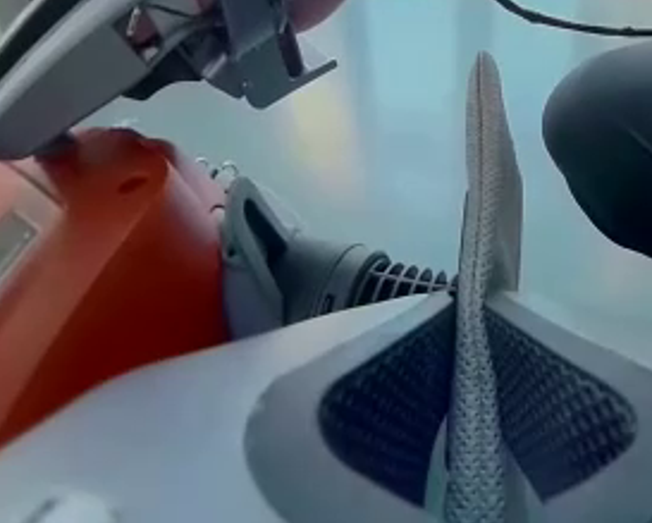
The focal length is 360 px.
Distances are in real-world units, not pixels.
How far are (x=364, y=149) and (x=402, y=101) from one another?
20.5cm

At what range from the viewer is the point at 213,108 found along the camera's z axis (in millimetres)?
1055

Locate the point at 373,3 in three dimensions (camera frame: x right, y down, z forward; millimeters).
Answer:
(142, -1114, 1326)

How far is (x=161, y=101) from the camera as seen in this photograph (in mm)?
1158

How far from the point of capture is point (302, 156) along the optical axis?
845 millimetres

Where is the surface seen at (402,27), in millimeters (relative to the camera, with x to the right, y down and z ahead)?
(239, -855, 1135)

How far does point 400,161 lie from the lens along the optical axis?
76.0 centimetres

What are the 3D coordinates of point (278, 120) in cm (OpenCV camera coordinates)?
(-14.2, -36.1, 95.0)

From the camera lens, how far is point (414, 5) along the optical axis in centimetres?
124.1

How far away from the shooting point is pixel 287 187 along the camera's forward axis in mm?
798

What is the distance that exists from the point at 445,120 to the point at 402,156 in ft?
0.529

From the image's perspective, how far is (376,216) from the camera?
698 mm

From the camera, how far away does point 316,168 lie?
812 mm

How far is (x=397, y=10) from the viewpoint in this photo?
1.241m
